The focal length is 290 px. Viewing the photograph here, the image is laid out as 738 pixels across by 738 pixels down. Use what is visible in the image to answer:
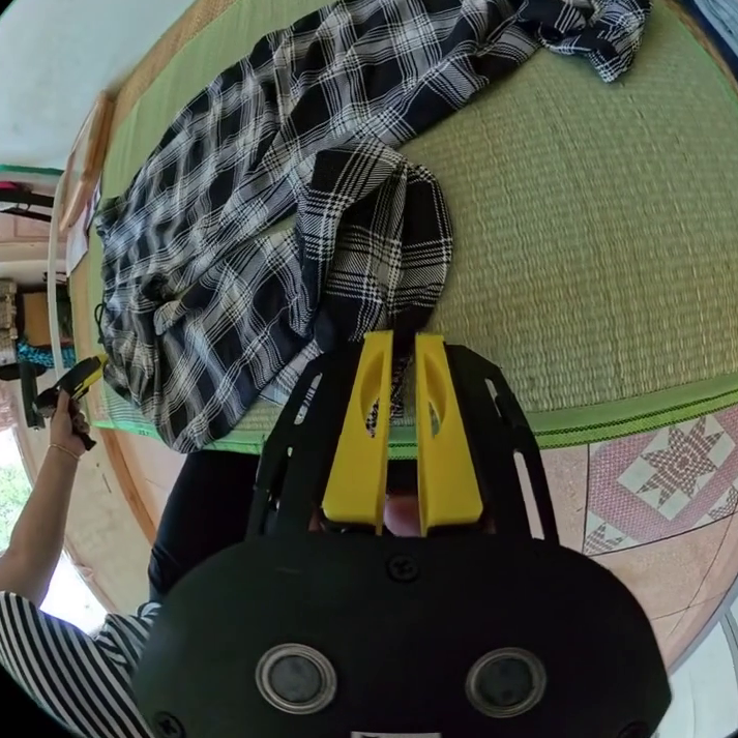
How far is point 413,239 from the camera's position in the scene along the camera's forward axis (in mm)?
151

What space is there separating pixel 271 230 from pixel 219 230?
72mm

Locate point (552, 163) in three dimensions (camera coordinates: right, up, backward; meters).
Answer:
(0.100, 0.115, -0.115)

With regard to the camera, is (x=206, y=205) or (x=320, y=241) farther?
(x=206, y=205)

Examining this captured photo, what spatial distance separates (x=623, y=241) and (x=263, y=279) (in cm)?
24.1

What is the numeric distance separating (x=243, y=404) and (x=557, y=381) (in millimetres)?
234

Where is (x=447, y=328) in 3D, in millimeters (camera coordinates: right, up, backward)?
(45, 23, -160)

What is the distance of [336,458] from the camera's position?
0.074 metres

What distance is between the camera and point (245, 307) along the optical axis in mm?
223

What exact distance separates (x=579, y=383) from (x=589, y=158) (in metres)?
0.130

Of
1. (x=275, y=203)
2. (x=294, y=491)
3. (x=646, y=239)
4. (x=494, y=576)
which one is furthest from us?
(x=275, y=203)

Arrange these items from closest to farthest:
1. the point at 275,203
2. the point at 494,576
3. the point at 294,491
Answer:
1. the point at 494,576
2. the point at 294,491
3. the point at 275,203

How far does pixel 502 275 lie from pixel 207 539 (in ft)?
1.270

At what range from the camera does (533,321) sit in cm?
13.9

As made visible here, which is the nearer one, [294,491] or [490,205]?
[294,491]

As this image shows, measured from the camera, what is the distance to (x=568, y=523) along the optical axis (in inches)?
24.81

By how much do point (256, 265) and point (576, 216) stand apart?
223 millimetres

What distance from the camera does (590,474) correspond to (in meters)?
0.574

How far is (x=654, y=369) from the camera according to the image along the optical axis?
0.361 feet

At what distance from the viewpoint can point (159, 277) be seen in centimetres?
28.9

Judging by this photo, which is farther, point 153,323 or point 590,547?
point 590,547

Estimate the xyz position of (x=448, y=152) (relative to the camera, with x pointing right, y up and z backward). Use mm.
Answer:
(45, 130, -140)

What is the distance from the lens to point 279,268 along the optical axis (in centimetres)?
20.2
